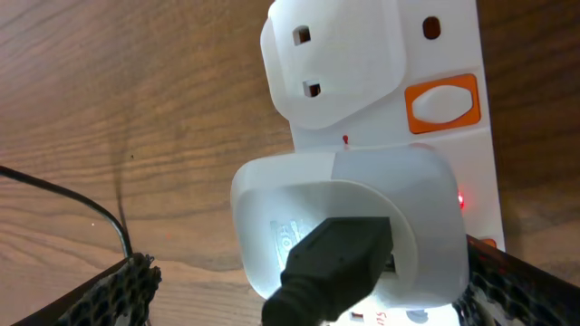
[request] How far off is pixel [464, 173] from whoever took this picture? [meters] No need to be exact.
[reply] From where the picture was taken, pixel [464, 173] is about 0.09 m away.
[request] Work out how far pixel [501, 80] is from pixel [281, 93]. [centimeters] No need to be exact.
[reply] The 3D distance between pixel [501, 80] and pixel [281, 93] comes to 8 cm.
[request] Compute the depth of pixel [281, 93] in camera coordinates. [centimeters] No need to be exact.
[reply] The camera sees pixel [281, 93] at a depth of 11 cm.
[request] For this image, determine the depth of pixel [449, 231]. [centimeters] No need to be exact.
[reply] The estimated depth of pixel [449, 231] from the camera is 7 cm.
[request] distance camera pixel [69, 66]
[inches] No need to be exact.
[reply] In camera coordinates, pixel [69, 66] has a depth of 8 in.
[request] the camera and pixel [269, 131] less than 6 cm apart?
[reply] no
